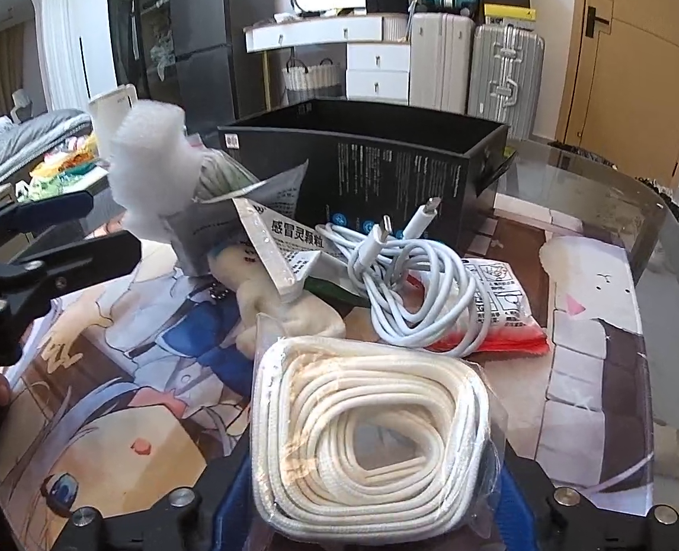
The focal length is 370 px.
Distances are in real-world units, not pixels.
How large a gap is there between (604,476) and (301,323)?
0.140 m

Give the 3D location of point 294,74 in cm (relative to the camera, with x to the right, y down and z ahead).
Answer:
(-28.2, -119.2, 189.1)

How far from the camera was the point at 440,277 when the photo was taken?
4.91 inches

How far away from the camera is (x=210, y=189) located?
0.542 ft

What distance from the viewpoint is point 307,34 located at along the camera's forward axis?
67.81 inches

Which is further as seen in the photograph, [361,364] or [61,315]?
[61,315]

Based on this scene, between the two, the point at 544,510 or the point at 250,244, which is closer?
the point at 544,510

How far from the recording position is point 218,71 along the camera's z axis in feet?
6.525

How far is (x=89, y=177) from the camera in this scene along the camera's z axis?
32.97 inches

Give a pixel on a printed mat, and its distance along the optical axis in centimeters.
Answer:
[593, 353], 15.3 centimeters

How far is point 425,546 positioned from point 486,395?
0.056 meters

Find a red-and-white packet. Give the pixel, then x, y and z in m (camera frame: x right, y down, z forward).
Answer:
[505,305], at (0.075, 0.012, 0.153)

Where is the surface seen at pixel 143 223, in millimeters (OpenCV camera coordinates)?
(-93, -28, 154)

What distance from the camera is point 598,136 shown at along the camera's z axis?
5.807ft

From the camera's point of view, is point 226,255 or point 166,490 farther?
point 226,255

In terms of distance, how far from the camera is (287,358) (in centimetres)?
10.4

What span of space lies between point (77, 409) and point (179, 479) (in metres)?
0.078

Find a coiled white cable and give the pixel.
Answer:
(416,282)

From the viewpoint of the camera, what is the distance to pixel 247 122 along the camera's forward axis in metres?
0.258

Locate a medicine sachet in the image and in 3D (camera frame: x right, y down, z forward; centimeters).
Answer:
[274, 246], at (-2.8, -1.3, 15.5)

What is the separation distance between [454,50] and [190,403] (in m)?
1.905
